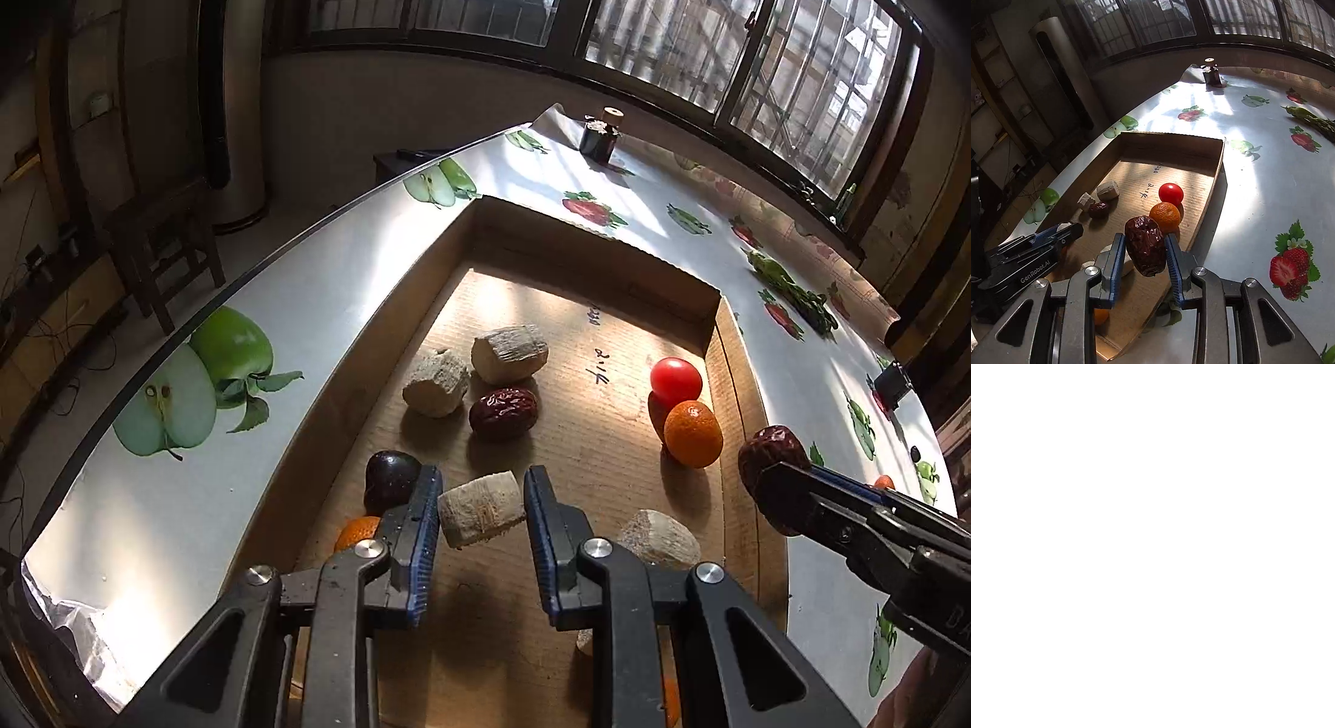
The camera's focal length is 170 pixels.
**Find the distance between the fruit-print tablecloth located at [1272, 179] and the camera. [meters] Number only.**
0.207

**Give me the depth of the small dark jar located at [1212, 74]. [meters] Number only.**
0.483

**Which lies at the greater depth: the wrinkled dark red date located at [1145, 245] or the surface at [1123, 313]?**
surface at [1123, 313]

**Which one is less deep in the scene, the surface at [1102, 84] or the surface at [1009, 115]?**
surface at [1009, 115]

